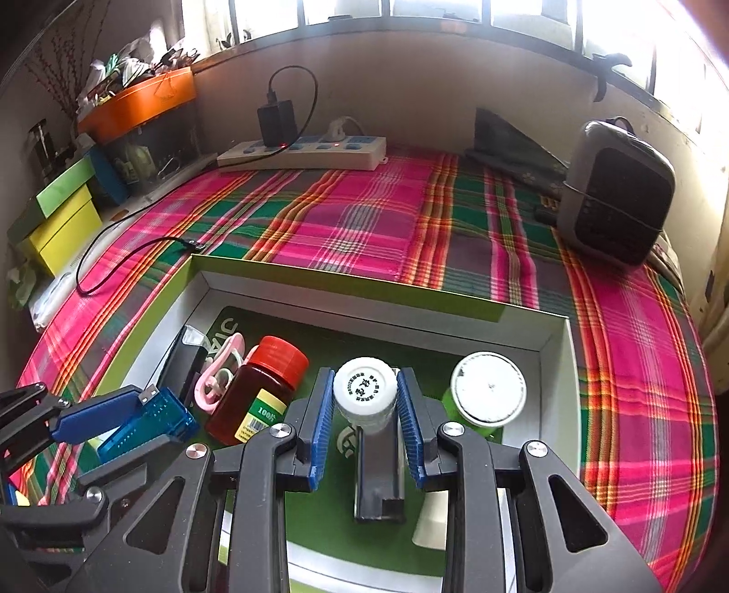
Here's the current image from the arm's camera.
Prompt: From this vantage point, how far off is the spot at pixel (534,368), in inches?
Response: 5.5 inches

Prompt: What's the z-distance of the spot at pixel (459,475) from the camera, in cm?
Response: 6.0 centimeters

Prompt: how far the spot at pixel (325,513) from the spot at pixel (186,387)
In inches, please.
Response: 3.8 inches

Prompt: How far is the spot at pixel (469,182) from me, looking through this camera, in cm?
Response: 30.0 centimeters

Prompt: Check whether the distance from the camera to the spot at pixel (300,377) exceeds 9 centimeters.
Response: yes

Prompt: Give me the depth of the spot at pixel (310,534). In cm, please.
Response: 9.4 centimeters

